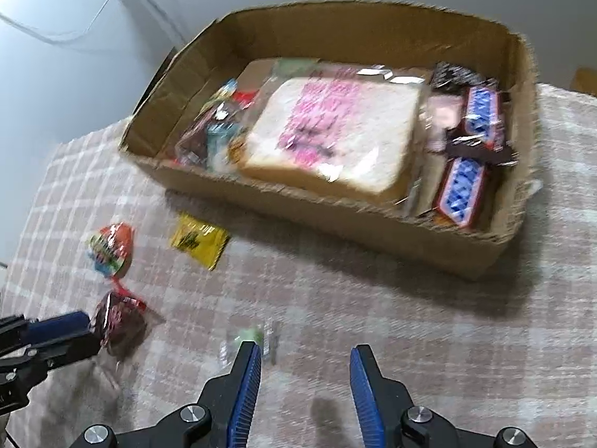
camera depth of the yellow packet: 21.8 centimetres
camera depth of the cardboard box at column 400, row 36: 18.9 centimetres
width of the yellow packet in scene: 2.5 centimetres
